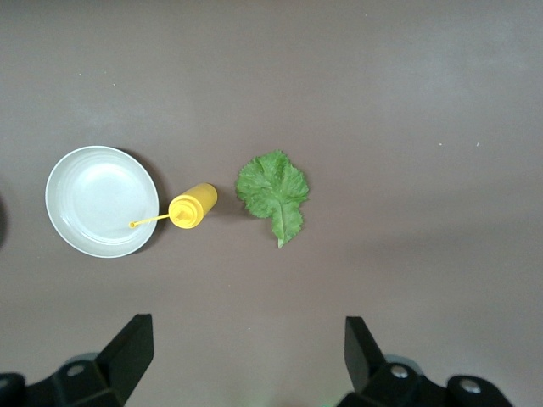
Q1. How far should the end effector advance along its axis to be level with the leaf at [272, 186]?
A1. 16.2 inches

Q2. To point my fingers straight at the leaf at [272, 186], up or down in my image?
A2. up

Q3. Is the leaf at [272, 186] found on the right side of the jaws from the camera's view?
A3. yes

